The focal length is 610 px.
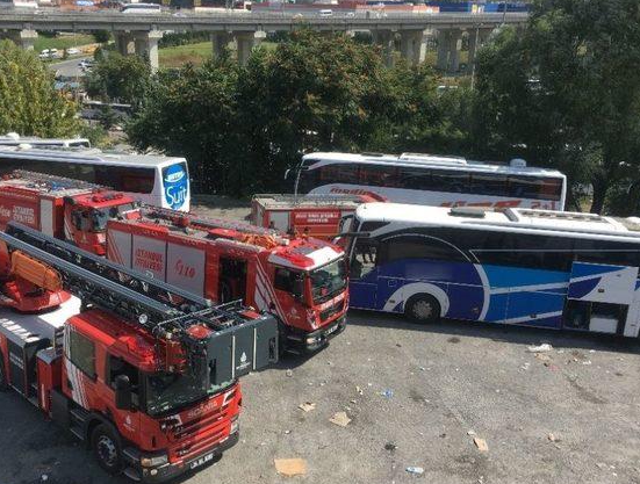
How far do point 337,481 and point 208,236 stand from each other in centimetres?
670

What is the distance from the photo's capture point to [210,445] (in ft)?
29.1

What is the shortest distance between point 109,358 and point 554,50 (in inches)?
776

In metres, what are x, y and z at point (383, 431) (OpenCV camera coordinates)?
(1.12, 3.31, 10.69)

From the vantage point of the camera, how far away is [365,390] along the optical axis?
473 inches

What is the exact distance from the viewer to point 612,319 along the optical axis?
14397mm

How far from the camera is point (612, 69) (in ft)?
71.2

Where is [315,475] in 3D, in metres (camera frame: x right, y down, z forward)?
(-0.07, 3.60, 9.42)

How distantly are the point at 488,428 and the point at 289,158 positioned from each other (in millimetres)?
18022

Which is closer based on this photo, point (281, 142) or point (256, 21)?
point (281, 142)

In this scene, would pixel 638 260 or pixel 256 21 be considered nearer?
pixel 638 260

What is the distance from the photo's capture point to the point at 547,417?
37.3 ft

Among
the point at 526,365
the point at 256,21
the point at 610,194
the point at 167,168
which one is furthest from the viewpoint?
the point at 256,21

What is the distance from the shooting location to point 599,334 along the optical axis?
50.2 ft

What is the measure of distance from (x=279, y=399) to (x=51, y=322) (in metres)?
4.53

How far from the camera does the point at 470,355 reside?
45.1 feet

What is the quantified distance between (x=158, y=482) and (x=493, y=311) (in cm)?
935

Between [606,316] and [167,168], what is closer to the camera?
[606,316]

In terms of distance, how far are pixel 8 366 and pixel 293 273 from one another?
5.48 metres

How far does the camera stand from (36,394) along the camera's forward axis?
10232 mm

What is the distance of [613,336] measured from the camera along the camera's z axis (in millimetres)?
15226

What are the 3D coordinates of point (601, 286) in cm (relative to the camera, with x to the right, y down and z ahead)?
(653, 103, 1425)

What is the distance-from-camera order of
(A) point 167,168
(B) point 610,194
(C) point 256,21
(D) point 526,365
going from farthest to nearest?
(C) point 256,21 > (B) point 610,194 > (A) point 167,168 > (D) point 526,365
